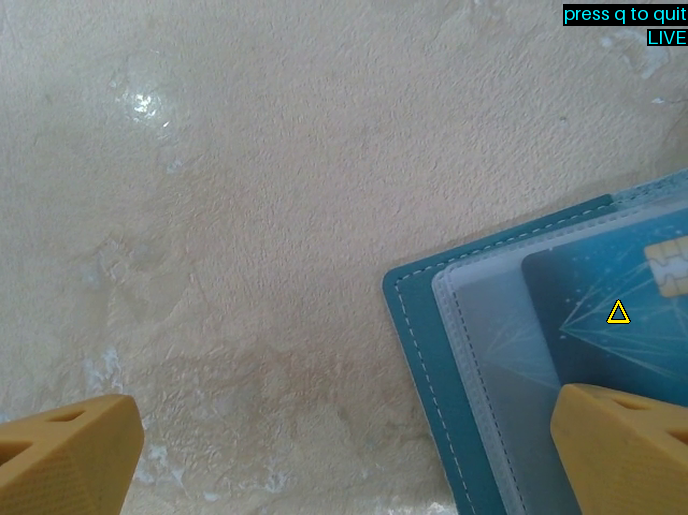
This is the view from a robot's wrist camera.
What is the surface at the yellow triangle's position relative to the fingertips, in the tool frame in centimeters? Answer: right 5.9, up 2.2 and forward 0.6
